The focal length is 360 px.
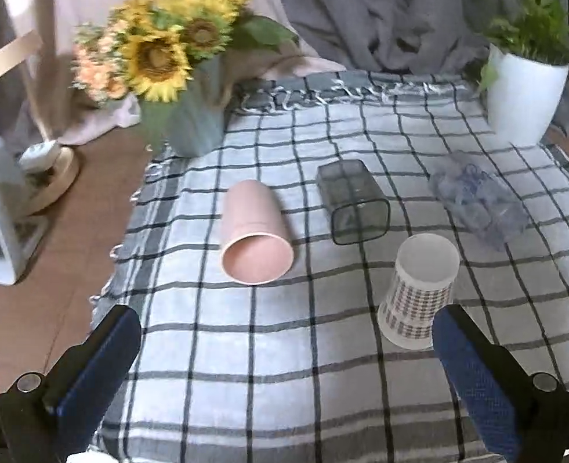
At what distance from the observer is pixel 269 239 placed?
0.376 metres

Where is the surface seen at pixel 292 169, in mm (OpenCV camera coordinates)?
(11, -88, 504)

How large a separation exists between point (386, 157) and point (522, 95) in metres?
0.241

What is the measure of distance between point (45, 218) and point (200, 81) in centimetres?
34.7

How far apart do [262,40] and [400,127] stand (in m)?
0.263

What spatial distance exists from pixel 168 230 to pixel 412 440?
1.218 ft

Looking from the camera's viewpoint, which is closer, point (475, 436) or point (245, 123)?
point (475, 436)

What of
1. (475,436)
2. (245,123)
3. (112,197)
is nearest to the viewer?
(475,436)

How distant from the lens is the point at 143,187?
0.525 m

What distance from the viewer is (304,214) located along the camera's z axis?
0.441 m

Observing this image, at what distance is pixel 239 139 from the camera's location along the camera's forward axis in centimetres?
57.8

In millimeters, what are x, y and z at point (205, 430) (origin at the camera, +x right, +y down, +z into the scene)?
(-69, 177, 274)

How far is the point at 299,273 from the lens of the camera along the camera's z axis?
0.382 meters

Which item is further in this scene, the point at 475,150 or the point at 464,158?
the point at 475,150

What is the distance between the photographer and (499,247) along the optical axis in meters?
0.356

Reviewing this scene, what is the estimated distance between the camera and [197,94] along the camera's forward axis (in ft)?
1.560

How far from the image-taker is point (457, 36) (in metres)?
0.513
